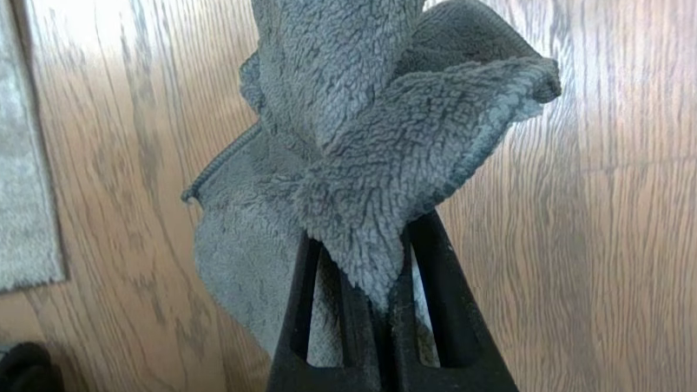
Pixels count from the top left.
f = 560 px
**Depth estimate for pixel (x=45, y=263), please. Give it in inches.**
21.3 inches

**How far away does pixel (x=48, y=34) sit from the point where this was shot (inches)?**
20.7 inches

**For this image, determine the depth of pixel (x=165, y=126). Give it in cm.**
54.2 centimetres

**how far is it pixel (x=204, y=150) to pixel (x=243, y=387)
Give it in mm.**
252 millimetres

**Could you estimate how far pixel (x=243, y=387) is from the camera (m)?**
0.579 metres

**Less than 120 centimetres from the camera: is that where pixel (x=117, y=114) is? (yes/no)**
yes

